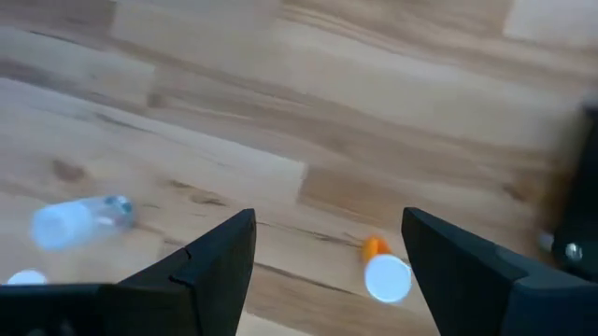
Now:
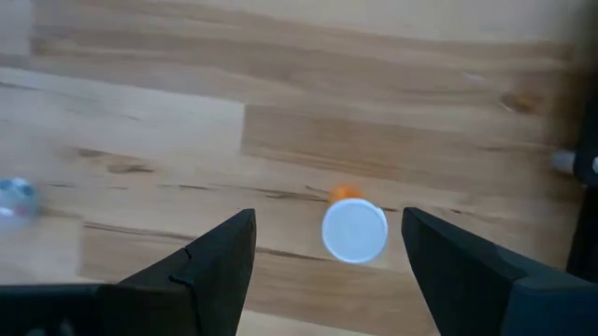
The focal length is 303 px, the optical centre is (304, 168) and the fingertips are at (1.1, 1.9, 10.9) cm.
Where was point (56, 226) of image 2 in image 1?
[142, 238]
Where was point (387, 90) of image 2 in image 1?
[415, 168]
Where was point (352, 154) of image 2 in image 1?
[384, 214]
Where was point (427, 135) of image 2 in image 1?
[443, 208]
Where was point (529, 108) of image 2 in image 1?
[523, 198]
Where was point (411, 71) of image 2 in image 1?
[434, 157]
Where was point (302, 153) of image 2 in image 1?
[344, 208]
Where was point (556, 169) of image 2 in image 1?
[540, 247]
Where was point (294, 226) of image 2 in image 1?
[333, 264]
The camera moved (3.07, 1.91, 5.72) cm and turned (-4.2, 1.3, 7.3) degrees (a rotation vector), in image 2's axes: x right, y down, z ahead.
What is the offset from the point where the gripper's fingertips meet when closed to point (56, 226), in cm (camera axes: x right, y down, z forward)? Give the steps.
Match in image 1: (142, 238)
Lens distortion: small
Without the rotation = (142, 238) rotated by (4.2, -1.3, -7.3) degrees = (145, 236)
Disparity in x = 145 - 56 = 89 px
Pixels from centre = 145 - 304 = -159 px
Depth = (focal length × move right - pixels from centre × move ahead) / disparity = (303 × 3.07 - (-159) × 5.72) / 89 = (930.21 - (-909.48)) / 89 = 1839.69 / 89 = 20.7 cm
Right of the camera ≈ -17.2 cm
Down from the camera ≈ 4.0 cm
From the fingertips = (right, down, depth) - fingertips = (-17.2, 4.0, 20.7) - (1.1, 1.9, 10.9) = (-18.3, 2.1, 9.8) cm
If I closed now, would that point be between the fingertips? no
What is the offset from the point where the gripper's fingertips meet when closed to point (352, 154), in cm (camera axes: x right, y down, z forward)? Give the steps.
Match in image 1: (384, 214)
Lens distortion: small
Without the rotation = (384, 214) rotated by (4.2, -1.3, -7.3) degrees = (380, 181)
Disparity in x = 380 - 352 = 28 px
Pixels from centre = 380 - 304 = 76 px
Depth = (focal length × move right - pixels from centre × move ahead) / disparity = (303 × 3.07 - 76 × 5.72) / 28 = (930.21 - 434.72) / 28 = 495.49 / 28 = 17.7 cm
Right of the camera = (x - centre x) × depth / focal length = (352 - 304) × 17.7 / 303 = 2.8 cm
Down from the camera = (y - centre y) × depth / focal length = (154 - 168) × 17.7 / 303 = -0.8 cm
From the fingertips = (right, down, depth) - fingertips = (2.8, -0.8, 17.7) - (1.1, 1.9, 10.9) = (1.7, -2.7, 6.8) cm
If I closed now, would that point be between the fingertips? no
